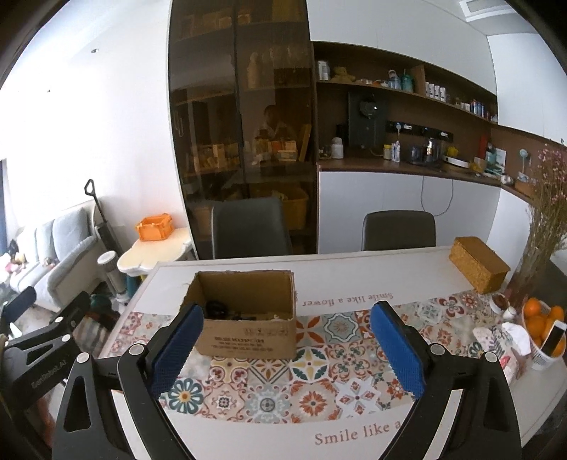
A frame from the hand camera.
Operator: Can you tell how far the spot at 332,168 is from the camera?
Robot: 1.088 metres.
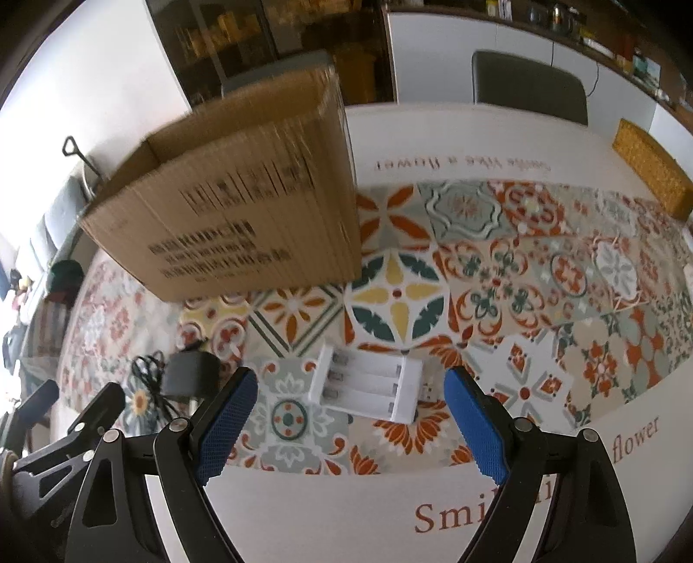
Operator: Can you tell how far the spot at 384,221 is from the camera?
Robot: 0.267 metres.
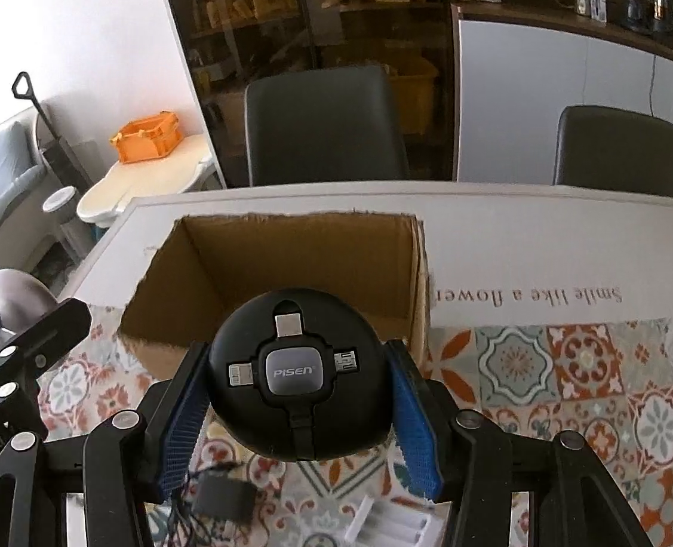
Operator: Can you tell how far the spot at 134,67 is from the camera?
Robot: 1.306 metres.
